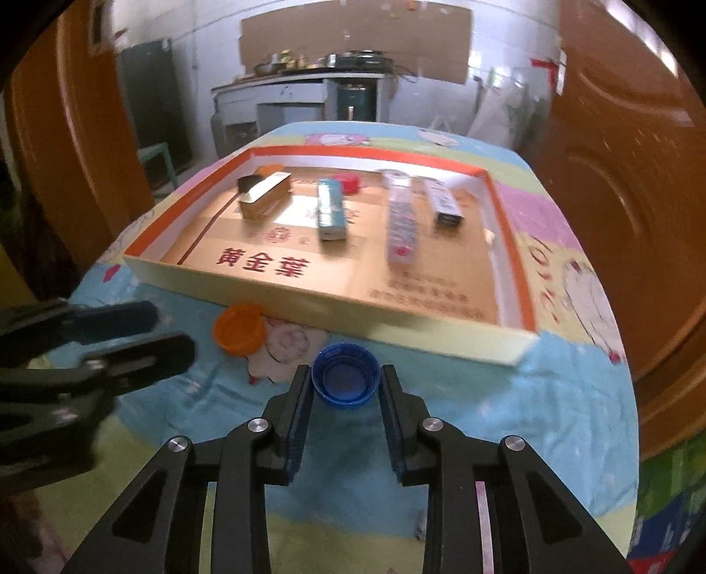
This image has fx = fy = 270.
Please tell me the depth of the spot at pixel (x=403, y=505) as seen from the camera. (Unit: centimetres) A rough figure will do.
10 cm
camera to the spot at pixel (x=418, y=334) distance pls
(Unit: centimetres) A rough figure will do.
14 cm
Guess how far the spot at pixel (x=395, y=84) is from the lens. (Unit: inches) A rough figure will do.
56 in
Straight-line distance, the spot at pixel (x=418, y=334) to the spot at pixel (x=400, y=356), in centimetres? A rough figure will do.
2 cm
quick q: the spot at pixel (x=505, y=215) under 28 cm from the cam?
yep
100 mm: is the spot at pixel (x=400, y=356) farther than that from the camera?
yep
